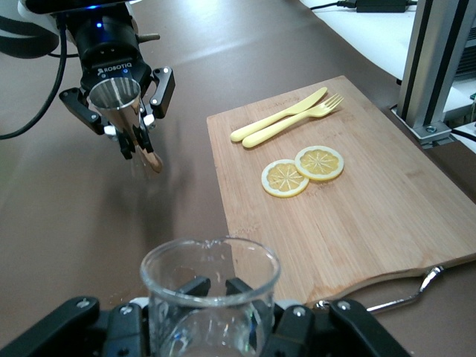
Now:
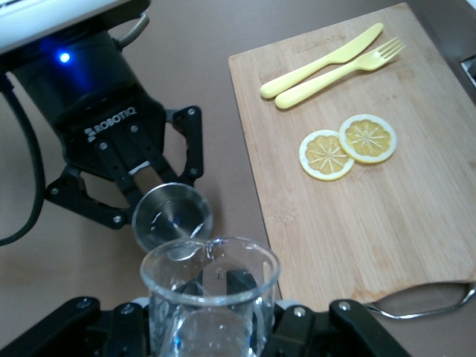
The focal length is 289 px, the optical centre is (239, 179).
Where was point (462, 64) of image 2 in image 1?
[392, 110]
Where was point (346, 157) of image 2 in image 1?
[301, 177]
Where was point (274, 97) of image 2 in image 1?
[241, 140]
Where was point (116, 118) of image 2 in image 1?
moved
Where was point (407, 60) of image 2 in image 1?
[348, 109]
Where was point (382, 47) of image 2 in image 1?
[327, 101]
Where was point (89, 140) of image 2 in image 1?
moved
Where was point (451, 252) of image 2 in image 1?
[401, 245]
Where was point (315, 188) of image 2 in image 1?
[276, 204]
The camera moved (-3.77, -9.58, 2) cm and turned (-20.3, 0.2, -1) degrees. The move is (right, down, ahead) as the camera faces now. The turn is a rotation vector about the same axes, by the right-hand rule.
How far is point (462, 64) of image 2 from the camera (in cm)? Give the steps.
Match in image 1: (392, 110)
Lens distortion: small
Corrected for the turn = (392, 110) rotated by (20.3, -0.2, 1) degrees = (418, -10)
Disparity in y = -10 - 64 = -74 px
Pixels from centre = -10 - 179 = -189 px
Depth = (focal length * move down - pixels from centre * move ahead) / disparity = (289 * (-9.58) - (-189) * 2) / (-74) = (-2768.62 - (-378)) / (-74) = -2390.62 / (-74) = 32.3 cm
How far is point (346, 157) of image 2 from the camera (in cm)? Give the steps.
Match in image 1: (301, 177)
Lens distortion: small
Corrected for the turn = (301, 177) rotated by (20.3, -0.2, 1) degrees = (305, 71)
Disparity in y = 71 - 157 = -86 px
Pixels from centre = 71 - 179 = -108 px
Depth = (focal length * move down - pixels from centre * move ahead) / disparity = (289 * (-9.58) - (-108) * 2) / (-86) = (-2768.62 - (-216)) / (-86) = -2552.62 / (-86) = 29.7 cm
